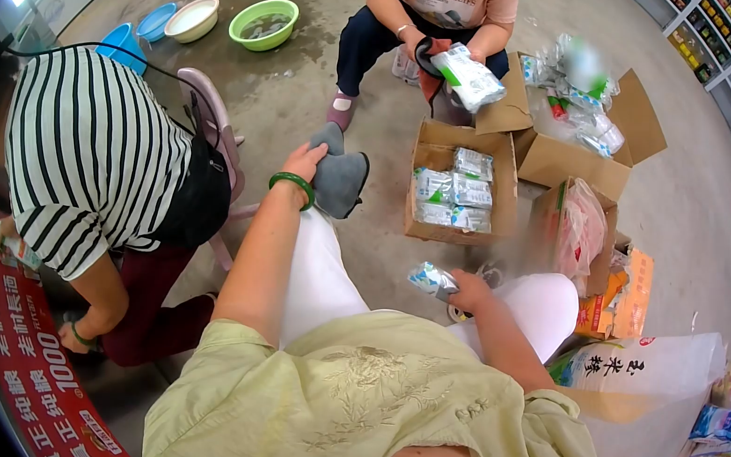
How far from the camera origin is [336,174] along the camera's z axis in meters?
0.489

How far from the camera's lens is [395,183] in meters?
0.991

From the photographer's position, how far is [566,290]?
0.446 metres

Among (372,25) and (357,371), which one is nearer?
(357,371)

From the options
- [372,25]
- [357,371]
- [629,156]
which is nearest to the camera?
[357,371]

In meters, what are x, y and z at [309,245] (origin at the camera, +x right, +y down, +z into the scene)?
(-0.093, 0.029, 0.474)

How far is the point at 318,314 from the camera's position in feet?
1.519

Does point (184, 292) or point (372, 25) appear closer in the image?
point (372, 25)

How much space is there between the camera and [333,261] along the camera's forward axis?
0.499 metres

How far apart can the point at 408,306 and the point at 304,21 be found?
4.507ft

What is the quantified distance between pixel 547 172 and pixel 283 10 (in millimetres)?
1340

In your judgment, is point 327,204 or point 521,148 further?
point 521,148

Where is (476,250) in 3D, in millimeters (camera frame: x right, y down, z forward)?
(393, 84, 971)

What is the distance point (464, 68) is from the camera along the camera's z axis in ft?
1.705

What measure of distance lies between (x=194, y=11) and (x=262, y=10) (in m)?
0.488

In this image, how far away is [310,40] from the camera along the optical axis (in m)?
1.131

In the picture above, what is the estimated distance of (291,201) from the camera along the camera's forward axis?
0.438m

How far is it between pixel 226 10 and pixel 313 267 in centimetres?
163.5

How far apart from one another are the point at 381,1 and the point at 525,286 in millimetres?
780

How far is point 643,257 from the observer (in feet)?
2.378

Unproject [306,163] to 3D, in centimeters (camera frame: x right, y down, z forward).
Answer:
(-9.6, -10.4, 44.8)

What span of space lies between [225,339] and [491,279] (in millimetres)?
797

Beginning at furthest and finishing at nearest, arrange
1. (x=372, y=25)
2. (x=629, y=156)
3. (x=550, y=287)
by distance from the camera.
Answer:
(x=629, y=156)
(x=372, y=25)
(x=550, y=287)
